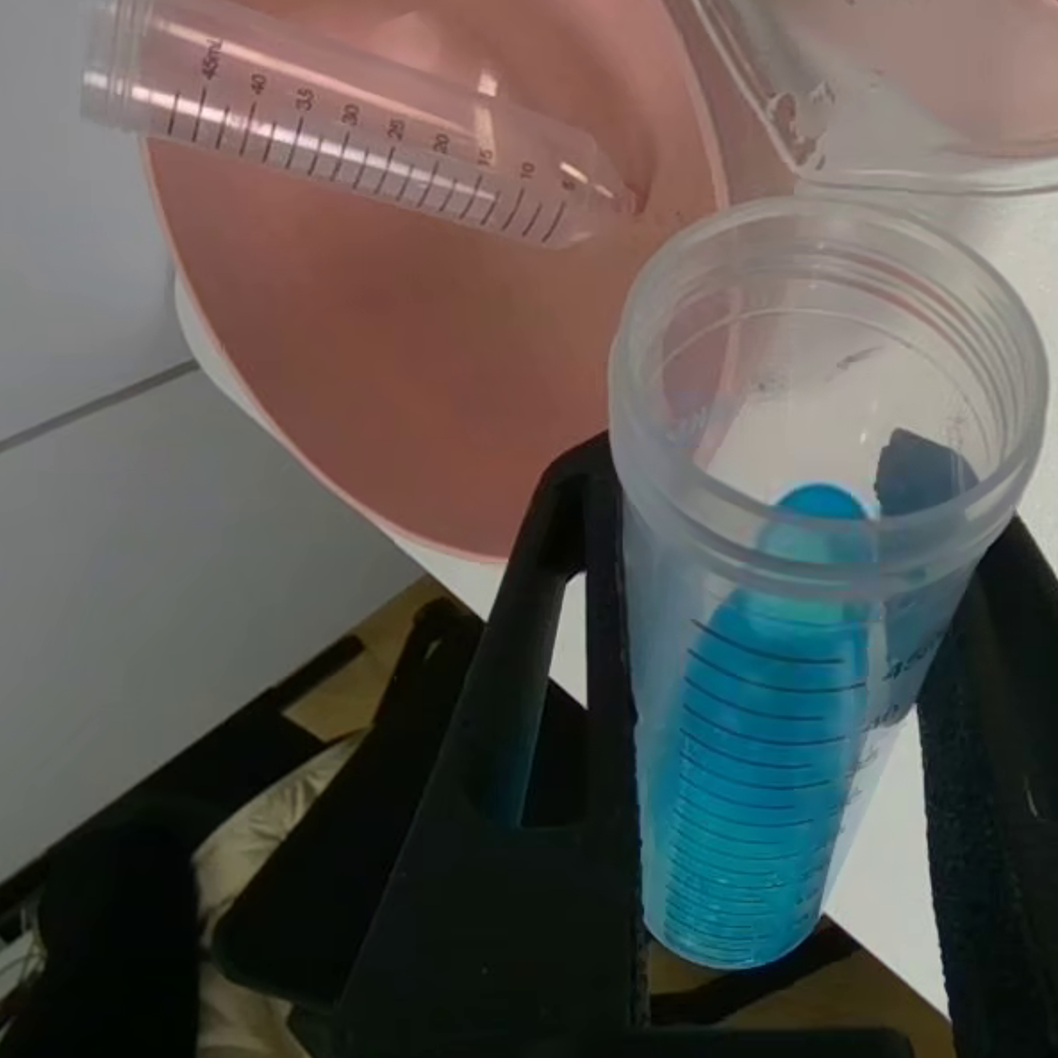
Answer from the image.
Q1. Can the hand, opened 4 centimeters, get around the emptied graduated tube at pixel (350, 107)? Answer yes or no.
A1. Yes.

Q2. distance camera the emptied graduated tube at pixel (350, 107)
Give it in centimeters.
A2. It's roughly 22.6 centimeters from the lens.

